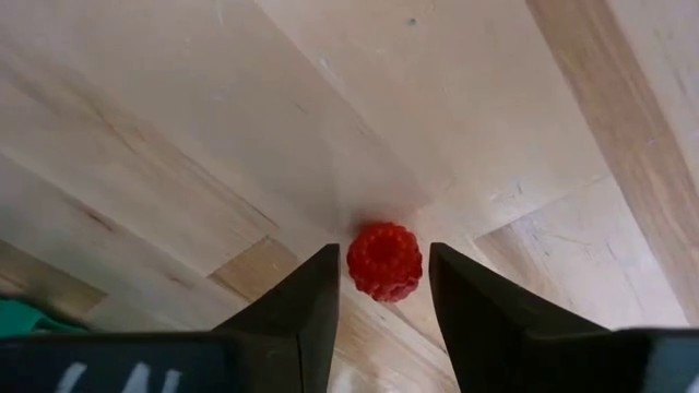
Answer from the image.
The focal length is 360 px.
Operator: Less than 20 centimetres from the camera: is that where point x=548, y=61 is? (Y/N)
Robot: Y.
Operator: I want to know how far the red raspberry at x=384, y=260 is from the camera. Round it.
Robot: 11 centimetres.
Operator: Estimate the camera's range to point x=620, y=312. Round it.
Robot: 14 centimetres.
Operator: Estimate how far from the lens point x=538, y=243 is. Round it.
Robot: 12 centimetres.
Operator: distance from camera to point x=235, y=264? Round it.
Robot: 13 centimetres.
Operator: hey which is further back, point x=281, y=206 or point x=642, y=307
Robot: Point x=642, y=307.
